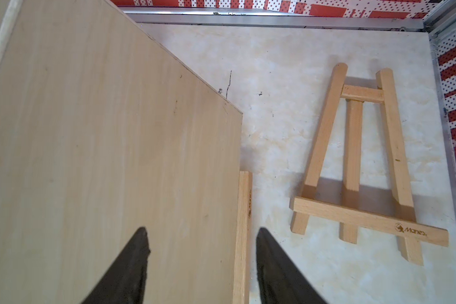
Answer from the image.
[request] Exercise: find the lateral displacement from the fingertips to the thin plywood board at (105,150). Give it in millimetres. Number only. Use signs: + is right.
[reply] -64
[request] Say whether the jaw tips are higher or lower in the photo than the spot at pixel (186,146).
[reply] lower
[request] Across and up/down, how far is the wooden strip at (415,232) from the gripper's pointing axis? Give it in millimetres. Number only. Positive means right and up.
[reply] +289, -166
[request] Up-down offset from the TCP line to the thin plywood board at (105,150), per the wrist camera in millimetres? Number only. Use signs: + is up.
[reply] +6
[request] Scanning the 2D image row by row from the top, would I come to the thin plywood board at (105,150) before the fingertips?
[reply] yes
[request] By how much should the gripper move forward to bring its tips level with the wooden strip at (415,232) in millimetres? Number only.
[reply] 135
